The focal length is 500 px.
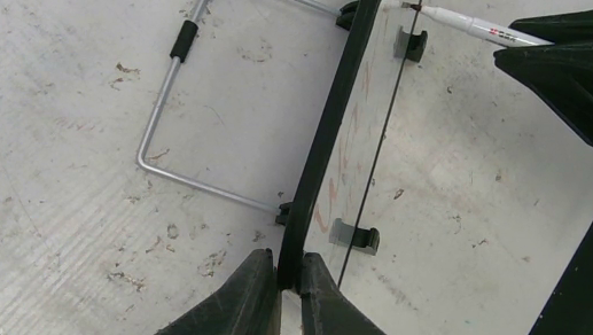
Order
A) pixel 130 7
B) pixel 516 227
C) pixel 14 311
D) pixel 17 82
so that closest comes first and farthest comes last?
pixel 14 311
pixel 17 82
pixel 130 7
pixel 516 227

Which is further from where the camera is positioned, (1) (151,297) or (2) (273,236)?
(2) (273,236)

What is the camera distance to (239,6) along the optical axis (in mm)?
360

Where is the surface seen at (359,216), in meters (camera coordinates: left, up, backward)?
(-0.046, -0.035, -0.356)

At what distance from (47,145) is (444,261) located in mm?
283

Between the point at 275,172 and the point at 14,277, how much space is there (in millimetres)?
169

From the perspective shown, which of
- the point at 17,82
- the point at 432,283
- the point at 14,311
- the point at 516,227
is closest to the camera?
the point at 14,311

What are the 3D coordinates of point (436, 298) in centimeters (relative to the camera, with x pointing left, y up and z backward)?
(-10.4, -9.8, -36.1)

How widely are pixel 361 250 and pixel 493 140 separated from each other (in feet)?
0.511

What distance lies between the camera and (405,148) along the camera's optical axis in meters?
0.382

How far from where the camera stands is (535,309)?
38.8cm

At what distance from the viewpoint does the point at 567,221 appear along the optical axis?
1.370 ft

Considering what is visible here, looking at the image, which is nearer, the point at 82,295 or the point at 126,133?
the point at 82,295

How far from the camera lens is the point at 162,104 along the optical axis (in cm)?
32.6

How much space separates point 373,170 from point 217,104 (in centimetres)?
12.2

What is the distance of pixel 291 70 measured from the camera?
361 mm

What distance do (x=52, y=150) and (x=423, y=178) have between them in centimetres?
25.8

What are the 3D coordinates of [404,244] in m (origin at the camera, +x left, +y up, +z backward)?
(-0.080, -0.057, -0.362)

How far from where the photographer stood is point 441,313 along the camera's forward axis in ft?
1.179

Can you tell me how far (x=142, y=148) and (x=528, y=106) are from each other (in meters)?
0.323

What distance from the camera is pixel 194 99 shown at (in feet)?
1.098

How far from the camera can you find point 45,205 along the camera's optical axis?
0.958 ft

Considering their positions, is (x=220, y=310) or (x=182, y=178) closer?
(x=220, y=310)
